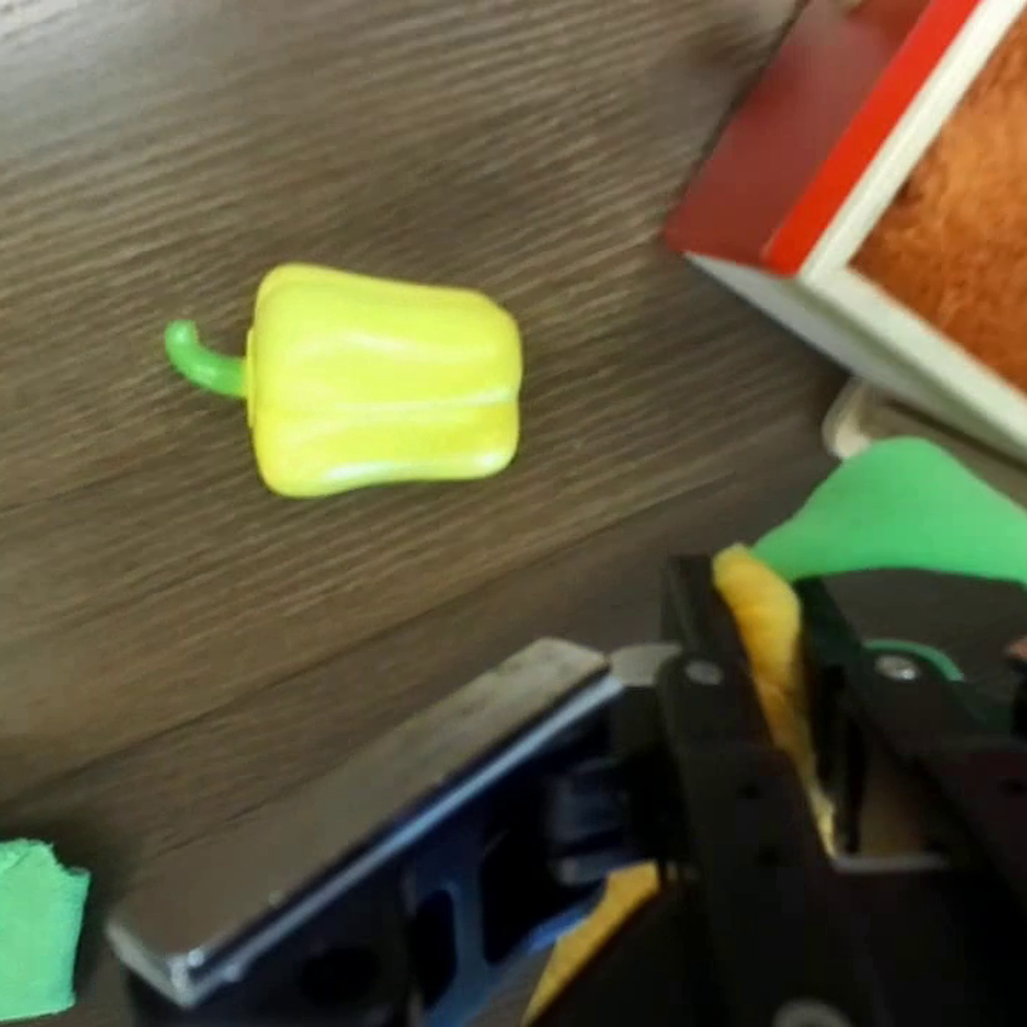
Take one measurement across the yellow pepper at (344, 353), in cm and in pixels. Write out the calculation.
Physical size ~ 4.7 cm
Edges: (334, 268), (360, 488)
Size in pixels = sqrt((360 - 334)**2 + (488 - 268)**2) = 222 px
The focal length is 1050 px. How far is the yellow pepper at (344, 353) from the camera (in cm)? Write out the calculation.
Distance from the camera = focal length * physical size / size in pixels = 1050 * 4.7 / 222 = 22.2 cm
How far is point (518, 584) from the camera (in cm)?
28.1
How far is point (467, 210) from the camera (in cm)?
25.4
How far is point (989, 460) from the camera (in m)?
0.239
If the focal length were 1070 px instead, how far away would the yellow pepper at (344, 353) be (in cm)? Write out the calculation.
Distance from the camera = focal length * physical size / size in pixels = 1070 * 4.7 / 222 = 22.7 cm
